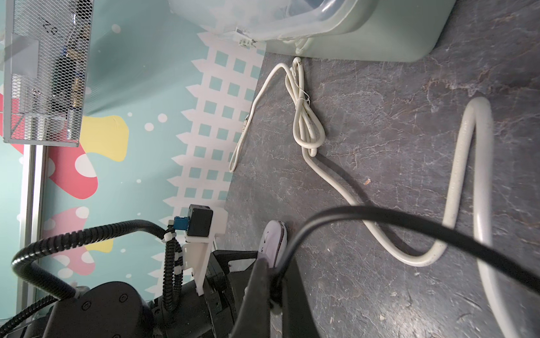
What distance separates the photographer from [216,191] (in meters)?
0.677

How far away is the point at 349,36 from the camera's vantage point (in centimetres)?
15.7

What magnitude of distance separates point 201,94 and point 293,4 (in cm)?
45.6

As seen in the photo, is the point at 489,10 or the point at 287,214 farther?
the point at 287,214

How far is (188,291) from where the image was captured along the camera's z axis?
26.6 cm

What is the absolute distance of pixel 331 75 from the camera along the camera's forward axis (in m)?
0.293

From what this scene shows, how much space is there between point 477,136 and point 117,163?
65.1 cm

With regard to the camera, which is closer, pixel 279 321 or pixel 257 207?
pixel 279 321

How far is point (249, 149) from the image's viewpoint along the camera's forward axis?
1.699 ft

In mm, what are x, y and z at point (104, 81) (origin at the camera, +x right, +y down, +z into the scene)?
(-364, -182, 472)

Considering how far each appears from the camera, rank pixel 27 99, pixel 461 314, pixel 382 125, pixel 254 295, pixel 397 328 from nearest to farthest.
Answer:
pixel 254 295 < pixel 461 314 < pixel 397 328 < pixel 382 125 < pixel 27 99

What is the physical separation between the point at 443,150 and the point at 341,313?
181mm

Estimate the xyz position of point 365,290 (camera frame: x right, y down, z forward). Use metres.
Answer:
(0.093, 0.108, 0.218)

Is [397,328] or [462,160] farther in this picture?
[397,328]

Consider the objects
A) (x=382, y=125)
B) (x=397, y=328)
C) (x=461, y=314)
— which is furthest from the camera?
(x=382, y=125)

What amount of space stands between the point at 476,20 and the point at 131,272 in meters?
0.855

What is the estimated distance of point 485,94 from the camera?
15.0 centimetres

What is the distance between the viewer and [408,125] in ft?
0.640

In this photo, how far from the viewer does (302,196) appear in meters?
0.320

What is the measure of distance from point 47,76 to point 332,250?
1.550 ft

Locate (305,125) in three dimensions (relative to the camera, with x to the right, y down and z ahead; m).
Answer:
(0.050, -0.058, 0.302)

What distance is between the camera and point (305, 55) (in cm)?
31.9

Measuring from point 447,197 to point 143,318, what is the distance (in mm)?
270
